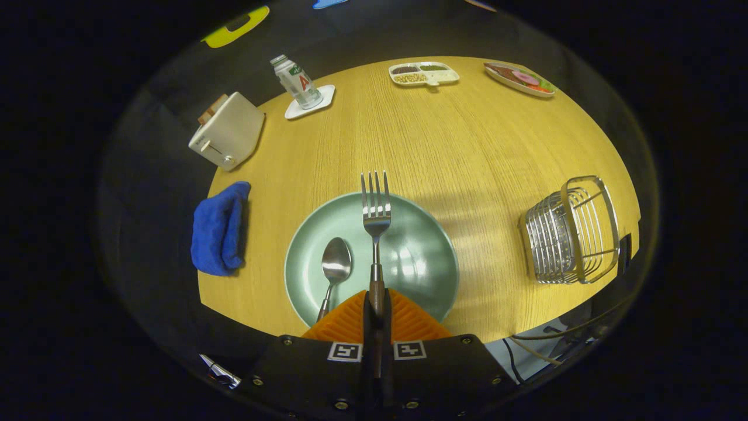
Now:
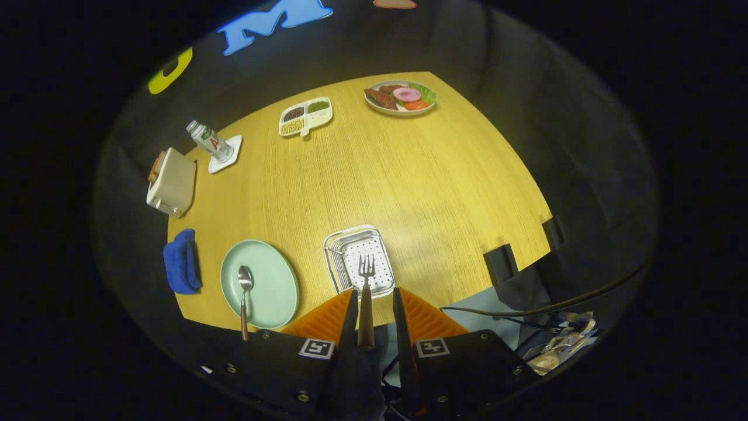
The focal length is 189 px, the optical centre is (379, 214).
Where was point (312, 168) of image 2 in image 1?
[458, 118]
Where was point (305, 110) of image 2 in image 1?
[418, 68]
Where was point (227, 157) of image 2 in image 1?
[315, 102]
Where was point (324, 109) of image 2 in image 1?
[443, 70]
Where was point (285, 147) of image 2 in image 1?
[403, 96]
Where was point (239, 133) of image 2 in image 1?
[330, 83]
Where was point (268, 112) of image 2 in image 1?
[366, 69]
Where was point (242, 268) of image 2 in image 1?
[337, 242]
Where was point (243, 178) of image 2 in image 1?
[345, 122]
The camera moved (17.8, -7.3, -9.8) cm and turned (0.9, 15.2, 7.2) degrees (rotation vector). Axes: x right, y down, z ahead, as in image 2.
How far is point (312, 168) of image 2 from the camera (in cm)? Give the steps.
Match in image 1: (458, 118)
Lens distortion: too large to triangulate
Depth ≈ 37.5 cm
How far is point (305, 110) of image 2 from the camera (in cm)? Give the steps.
Match in image 1: (418, 68)
Lens distortion: too large to triangulate
Depth ≈ 42.8 cm
